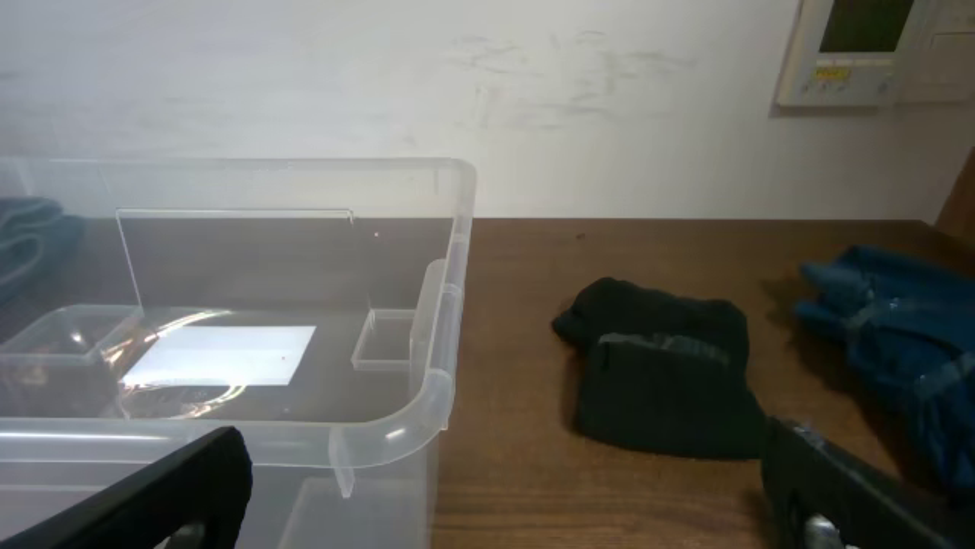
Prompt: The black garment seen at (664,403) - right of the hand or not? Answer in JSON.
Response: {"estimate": true}

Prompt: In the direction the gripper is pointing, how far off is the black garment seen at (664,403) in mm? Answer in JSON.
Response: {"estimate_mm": 174}

